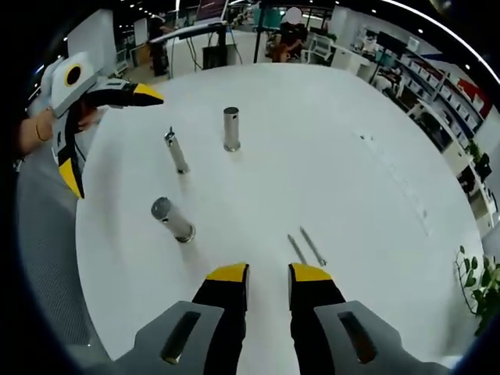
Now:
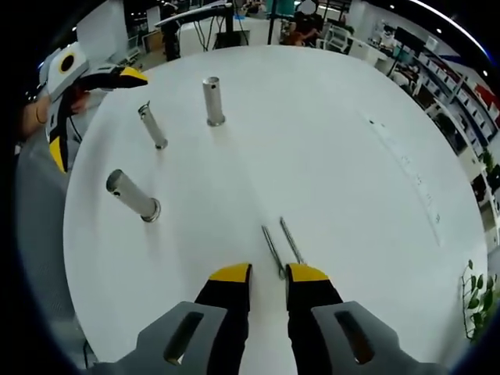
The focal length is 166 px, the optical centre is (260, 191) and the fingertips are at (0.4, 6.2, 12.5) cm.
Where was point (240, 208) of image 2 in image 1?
[267, 224]
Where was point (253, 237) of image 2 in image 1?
[281, 246]
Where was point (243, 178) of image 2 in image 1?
[265, 198]
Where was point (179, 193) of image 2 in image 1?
[210, 215]
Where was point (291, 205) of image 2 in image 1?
[307, 217]
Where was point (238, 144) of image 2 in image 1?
[255, 168]
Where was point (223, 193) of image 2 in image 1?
[250, 212]
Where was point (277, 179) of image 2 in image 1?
[292, 196]
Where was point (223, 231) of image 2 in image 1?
[256, 244]
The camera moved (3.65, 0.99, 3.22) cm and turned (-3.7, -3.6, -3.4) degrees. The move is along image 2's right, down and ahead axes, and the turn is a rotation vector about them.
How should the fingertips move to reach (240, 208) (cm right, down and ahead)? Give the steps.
Same point in image 1: (267, 224)
Lens distortion: small
Corrected for the turn = (267, 224) rotated by (3.7, 3.6, 3.4) degrees = (276, 214)
Parallax in x = 276 − 240 = 36 px
Pixels from centre = 276 − 260 = 16 px
Depth = (focal length × move right − pixels from centre × move ahead) ÷ parallax = (166 × 3.65 − 16 × 3.22) ÷ 36 = (605.9 − 51.52) ÷ 36 = 554.38 ÷ 36 = 15.4 cm
Right of the camera = (x − centre x) × depth ÷ focal length = (240 − 260) × 15.4 ÷ 166 = -1.9 cm
Down from the camera = (y − centre y) × depth ÷ focal length = (208 − 191) × 15.4 ÷ 166 = 1.6 cm
Offset = (right, down, depth) − fingertips = (-1.9, 1.6, 15.4) − (0.4, 6.2, 12.5) = (-2.3, -4.6, 2.9) cm
Would closing now pinch that exact spot? no
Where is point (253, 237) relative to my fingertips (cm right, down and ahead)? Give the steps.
Same point in image 1: (281, 246)
Lens distortion: small
Corrected for the turn = (281, 246) rotated by (3.7, 3.6, 3.4) degrees = (288, 236)
Parallax in x = 288 − 253 = 35 px
Pixels from centre = 288 − 260 = 28 px
Depth = (focal length × move right − pixels from centre × move ahead) ÷ parallax = (166 × 3.65 − 28 × 3.22) ÷ 35 = (605.9 − 90.16) ÷ 35 = 515.74 ÷ 35 = 14.7 cm
Right of the camera = (x − centre x) × depth ÷ focal length = (253 − 260) × 14.7 ÷ 166 = -0.6 cm
Down from the camera = (y − centre y) × depth ÷ focal length = (237 − 191) × 14.7 ÷ 166 = 4.1 cm
Offset = (right, down, depth) − fingertips = (-0.6, 4.1, 14.7) − (0.4, 6.2, 12.5) = (-1.0, -2.1, 2.2) cm
Would closing now pinch that exact spot? no
